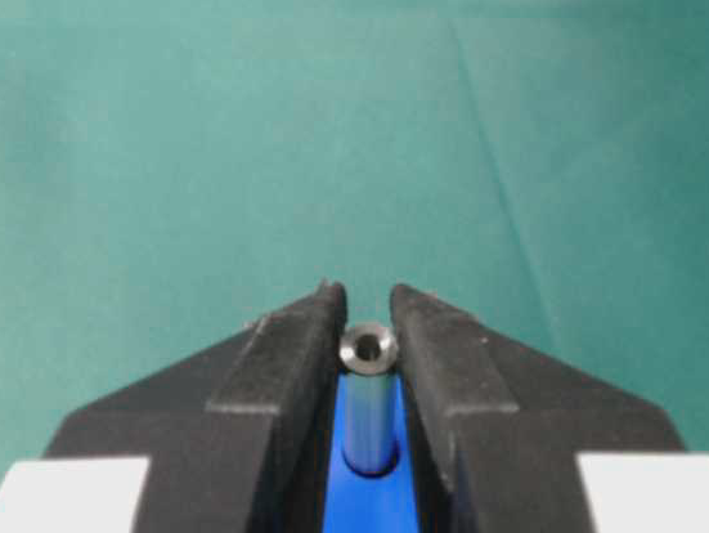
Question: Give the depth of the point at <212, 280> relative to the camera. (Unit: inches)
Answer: Around 10.8 inches

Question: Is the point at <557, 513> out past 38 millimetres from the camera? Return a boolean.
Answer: True

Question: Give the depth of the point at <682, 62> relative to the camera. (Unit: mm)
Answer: Around 350 millimetres

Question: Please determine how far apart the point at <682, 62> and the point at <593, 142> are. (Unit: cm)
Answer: Around 6.6 centimetres

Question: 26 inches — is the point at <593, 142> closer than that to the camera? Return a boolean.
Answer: True

